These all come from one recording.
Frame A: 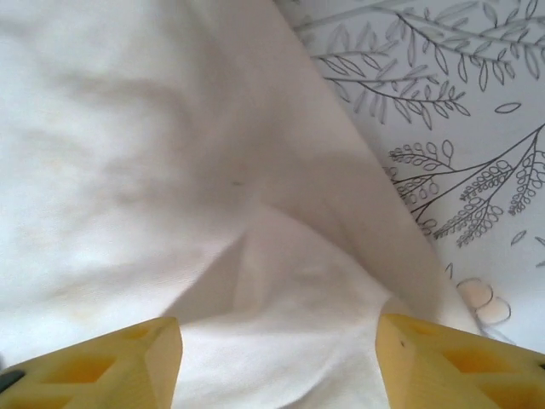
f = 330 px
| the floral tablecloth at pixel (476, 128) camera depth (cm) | 9 |
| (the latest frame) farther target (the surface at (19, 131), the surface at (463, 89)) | surface at (19, 131) |
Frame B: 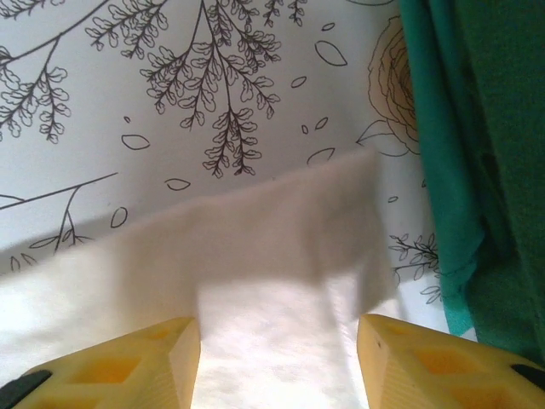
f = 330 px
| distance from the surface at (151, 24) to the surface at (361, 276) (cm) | 9 |
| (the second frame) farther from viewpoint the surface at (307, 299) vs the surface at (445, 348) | surface at (307, 299) |
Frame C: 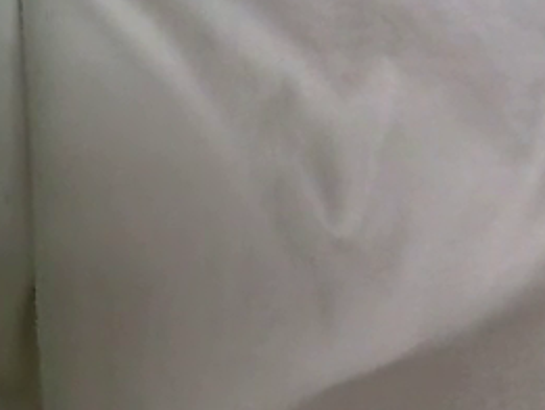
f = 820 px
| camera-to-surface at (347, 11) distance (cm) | 19 |
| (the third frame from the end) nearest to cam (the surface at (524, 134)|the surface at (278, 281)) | surface at (524, 134) |
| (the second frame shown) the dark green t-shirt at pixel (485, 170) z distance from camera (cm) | 8 |
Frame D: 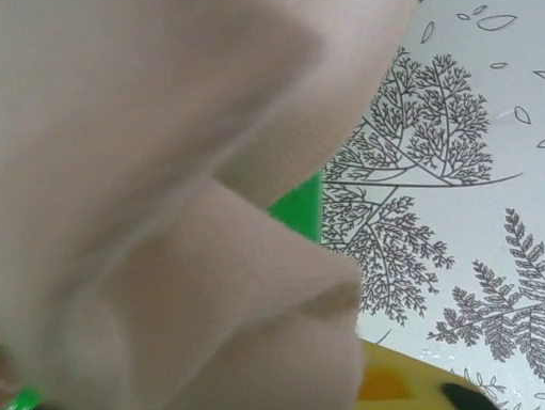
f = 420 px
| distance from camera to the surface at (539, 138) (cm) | 14 |
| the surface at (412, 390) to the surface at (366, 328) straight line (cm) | 10 |
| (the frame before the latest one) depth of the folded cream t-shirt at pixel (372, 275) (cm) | 19 |
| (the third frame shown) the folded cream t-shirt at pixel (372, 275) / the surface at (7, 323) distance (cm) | 8 |
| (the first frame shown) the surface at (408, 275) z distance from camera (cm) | 10 |
